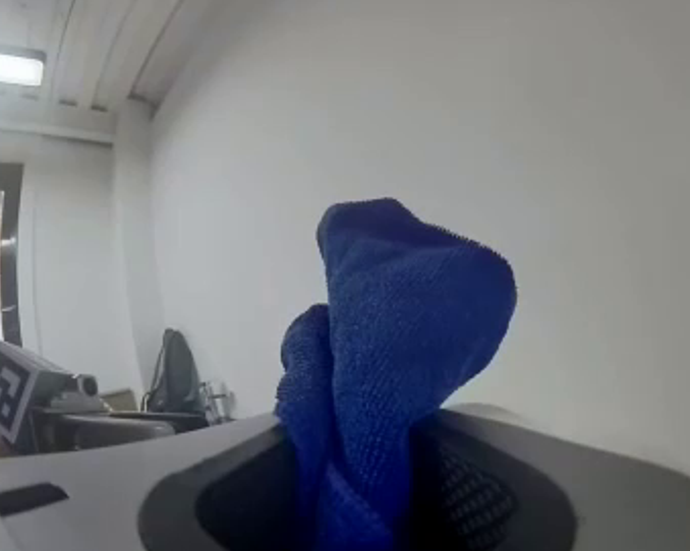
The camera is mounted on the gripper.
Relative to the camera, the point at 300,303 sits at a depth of 0.830 m.
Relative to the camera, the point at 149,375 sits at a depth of 1.369 m.
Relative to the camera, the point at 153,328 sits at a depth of 1.427 m.
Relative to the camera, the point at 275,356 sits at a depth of 0.911 m.
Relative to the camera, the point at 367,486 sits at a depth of 0.086 m.
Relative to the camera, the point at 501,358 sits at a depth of 0.490 m.
